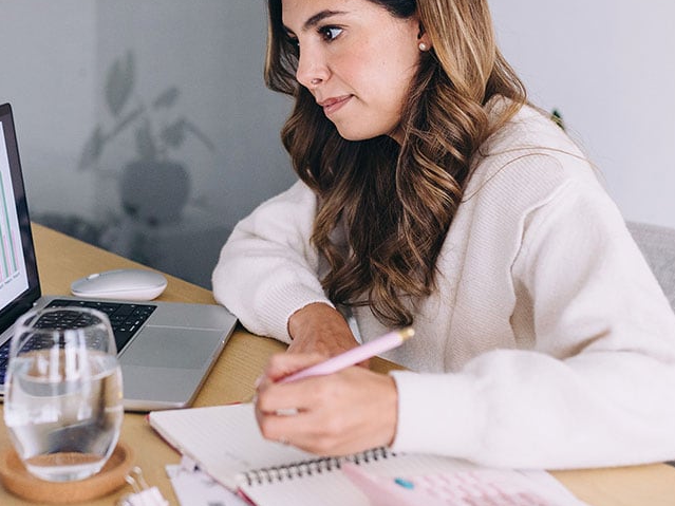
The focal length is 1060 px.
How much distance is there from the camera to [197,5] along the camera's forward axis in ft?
9.29

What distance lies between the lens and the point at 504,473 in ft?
3.10

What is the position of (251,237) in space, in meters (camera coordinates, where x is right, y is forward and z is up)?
(-0.13, 1.58, 0.02)

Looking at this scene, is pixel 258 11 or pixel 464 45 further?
pixel 258 11

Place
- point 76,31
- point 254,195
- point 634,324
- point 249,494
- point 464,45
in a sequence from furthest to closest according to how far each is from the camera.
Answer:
point 254,195, point 76,31, point 464,45, point 634,324, point 249,494

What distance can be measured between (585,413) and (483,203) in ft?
1.28

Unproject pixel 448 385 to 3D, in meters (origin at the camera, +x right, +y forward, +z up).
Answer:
(0.10, 0.94, -0.11)

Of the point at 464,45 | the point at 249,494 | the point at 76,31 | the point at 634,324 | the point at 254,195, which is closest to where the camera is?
the point at 249,494

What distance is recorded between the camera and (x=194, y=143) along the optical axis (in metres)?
2.93

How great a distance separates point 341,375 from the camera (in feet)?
2.97

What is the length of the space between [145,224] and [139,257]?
0.09 m

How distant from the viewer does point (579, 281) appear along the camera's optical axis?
3.72 ft

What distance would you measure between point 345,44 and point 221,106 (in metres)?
1.63

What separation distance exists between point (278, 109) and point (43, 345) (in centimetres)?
231

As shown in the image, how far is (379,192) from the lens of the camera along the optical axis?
1517mm

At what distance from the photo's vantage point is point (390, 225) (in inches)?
57.8

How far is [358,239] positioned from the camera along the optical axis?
1.52 m

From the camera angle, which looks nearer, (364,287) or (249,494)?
(249,494)

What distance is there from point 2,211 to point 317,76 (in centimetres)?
44

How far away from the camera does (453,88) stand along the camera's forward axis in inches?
54.4

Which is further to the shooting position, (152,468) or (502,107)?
(502,107)

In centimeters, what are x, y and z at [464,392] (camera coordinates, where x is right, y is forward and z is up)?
(11, 94, -12)

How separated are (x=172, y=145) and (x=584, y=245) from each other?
191 cm
